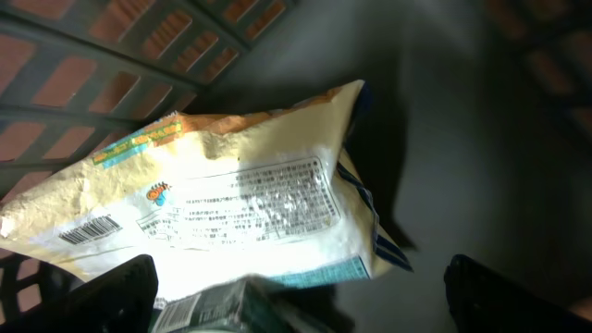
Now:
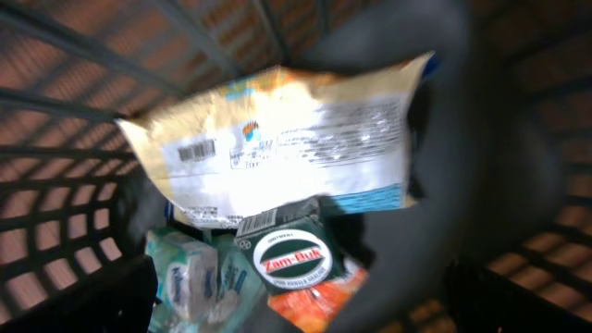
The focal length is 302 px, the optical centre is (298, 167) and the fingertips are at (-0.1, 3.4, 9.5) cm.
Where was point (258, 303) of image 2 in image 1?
out of view
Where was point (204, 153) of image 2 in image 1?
[103, 230]
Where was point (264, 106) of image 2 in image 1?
[167, 163]
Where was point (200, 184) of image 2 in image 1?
[116, 261]
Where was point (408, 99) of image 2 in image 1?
[335, 151]
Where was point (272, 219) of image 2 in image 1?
[188, 316]
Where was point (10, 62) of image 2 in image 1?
out of view
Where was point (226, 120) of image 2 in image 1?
[113, 192]
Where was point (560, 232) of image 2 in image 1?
out of view
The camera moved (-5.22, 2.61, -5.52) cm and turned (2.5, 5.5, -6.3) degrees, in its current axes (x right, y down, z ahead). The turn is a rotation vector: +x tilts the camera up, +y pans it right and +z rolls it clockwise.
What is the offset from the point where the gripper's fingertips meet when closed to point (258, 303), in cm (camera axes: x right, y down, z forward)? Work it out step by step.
In image 1: out of view, so can't triangulate
Depth ≈ 26.6 cm
Right of the camera ≈ -3.5 cm
Down from the camera ≈ 12.2 cm
From the fingertips = (right, down, depth) - fingertips = (-3.5, 12.2, 26.6) - (-0.1, 3.4, 9.5) = (-3.4, 8.8, 17.1) cm
If I closed now, would that point be between the fingertips? no
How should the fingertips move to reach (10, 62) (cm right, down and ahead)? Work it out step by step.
In image 1: out of view, so can't triangulate
Depth ≈ 10.6 cm
Right of the camera = (x - centre x) · depth / focal length = (10 - 298) · 10.6 / 302 = -10.1 cm
Down from the camera = (y - centre y) · depth / focal length = (62 - 167) · 10.6 / 302 = -3.7 cm
From the fingertips = (right, down, depth) - fingertips = (-10.1, -3.7, 10.6) - (-0.1, 3.4, 9.5) = (-10.0, -7.1, 1.1) cm
If I closed now, would that point be between the fingertips? no
